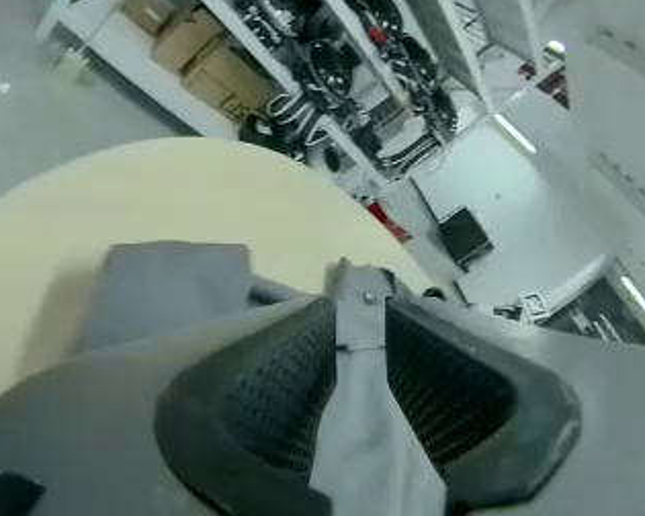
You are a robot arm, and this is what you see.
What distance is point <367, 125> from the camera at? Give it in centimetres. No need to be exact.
159
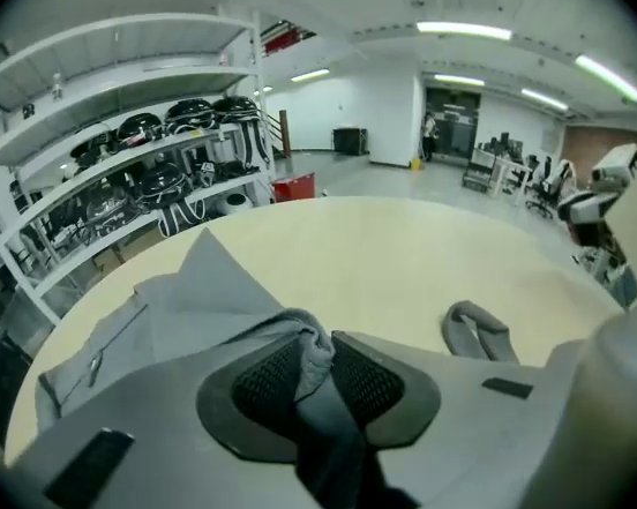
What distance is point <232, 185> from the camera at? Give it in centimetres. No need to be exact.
115
